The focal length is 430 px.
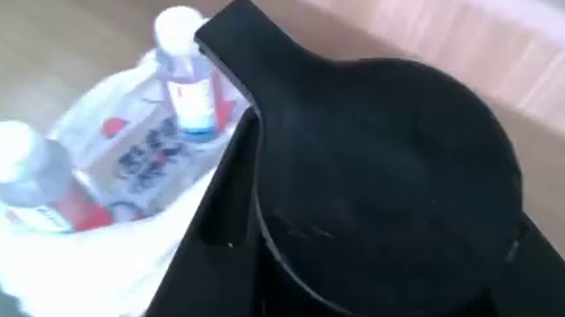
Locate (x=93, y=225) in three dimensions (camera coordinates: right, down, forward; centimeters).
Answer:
(-17.2, 6.1, 40.5)

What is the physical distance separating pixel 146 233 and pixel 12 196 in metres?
0.104

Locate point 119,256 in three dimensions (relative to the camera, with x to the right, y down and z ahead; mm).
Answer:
(-138, 83, 378)

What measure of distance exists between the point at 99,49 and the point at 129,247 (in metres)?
0.288

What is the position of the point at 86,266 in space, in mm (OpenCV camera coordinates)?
(-163, 90, 372)

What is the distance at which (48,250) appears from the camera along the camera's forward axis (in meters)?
0.364

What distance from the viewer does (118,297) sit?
0.405 m

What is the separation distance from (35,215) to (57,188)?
0.094 feet

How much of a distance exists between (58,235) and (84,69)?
24.0 cm

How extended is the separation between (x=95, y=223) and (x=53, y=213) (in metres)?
0.057

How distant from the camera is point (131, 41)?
55.2cm

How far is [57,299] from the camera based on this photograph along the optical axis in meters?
0.387

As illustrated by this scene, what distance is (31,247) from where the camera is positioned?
0.362 m

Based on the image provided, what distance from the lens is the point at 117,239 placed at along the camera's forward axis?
37.1cm

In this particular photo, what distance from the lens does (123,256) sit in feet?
1.247

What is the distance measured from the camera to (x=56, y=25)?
558 mm

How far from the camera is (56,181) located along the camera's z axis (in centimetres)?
34.2
